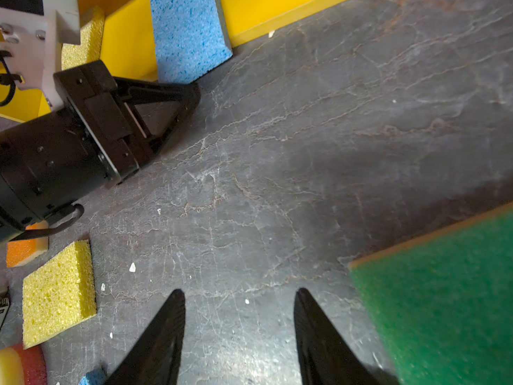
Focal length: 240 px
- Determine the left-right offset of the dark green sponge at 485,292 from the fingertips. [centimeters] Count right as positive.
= 10.5
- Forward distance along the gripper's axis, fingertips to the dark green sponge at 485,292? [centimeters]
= 0.5
